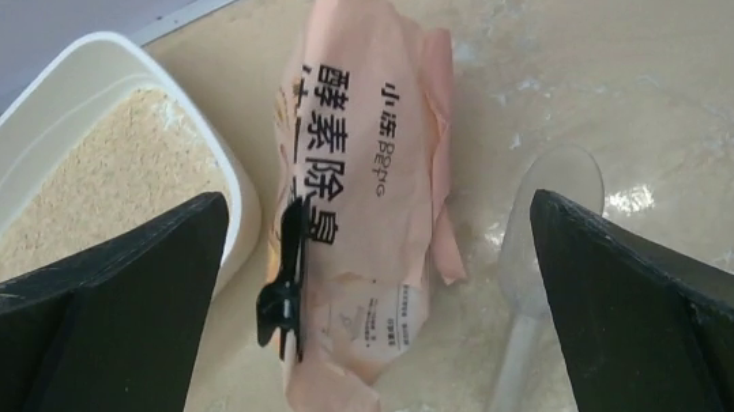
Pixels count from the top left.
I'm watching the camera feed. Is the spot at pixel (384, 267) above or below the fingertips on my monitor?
Below.
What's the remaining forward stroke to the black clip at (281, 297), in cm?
2.9 cm.
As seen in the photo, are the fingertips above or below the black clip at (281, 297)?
Above.
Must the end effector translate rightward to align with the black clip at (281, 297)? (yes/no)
No.
